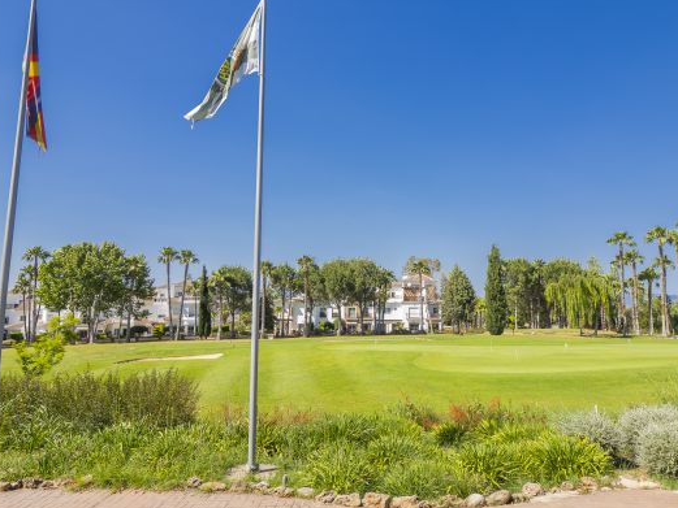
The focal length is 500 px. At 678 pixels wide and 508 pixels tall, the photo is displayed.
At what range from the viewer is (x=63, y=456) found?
1033cm

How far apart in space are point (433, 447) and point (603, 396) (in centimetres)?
1028

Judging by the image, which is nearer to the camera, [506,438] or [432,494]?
[432,494]

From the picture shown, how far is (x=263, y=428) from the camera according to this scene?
11.9 m

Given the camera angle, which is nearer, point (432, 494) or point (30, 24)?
point (432, 494)

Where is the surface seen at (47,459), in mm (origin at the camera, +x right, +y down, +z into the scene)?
(-5724, 4053, 10156)

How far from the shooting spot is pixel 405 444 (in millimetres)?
10268

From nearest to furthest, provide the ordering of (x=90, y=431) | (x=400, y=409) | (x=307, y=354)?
(x=90, y=431)
(x=400, y=409)
(x=307, y=354)

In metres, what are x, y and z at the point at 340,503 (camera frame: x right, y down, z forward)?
(0.03, 4.04, 8.13)

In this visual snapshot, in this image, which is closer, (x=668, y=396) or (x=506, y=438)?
(x=506, y=438)

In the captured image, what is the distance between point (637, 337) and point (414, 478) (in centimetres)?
7258

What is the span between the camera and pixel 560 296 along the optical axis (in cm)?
6933

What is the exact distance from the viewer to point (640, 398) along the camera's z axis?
17.2 meters

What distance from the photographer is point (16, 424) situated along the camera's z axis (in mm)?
12328

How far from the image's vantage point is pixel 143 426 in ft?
38.7

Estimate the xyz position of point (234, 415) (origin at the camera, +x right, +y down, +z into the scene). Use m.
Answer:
(-2.89, 4.52, 14.17)

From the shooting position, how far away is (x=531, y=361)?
28382 mm

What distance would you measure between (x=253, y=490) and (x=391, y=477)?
241cm

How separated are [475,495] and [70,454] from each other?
800 cm

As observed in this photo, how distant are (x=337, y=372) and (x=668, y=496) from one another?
1812 centimetres

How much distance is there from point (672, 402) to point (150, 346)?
52.4 metres

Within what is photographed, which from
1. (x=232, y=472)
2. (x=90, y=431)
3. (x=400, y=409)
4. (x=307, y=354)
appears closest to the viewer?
(x=232, y=472)

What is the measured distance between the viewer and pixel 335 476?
879 centimetres
